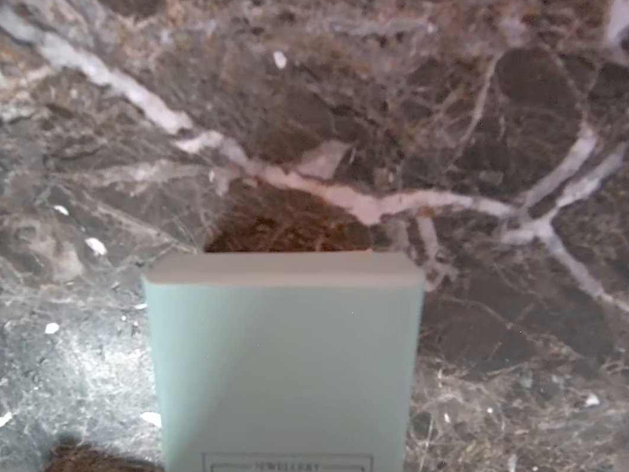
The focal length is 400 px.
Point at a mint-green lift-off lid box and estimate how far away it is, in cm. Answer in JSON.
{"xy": [282, 336], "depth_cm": 7.5}
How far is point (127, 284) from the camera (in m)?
0.115
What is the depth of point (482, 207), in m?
0.107
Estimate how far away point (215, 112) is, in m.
0.100
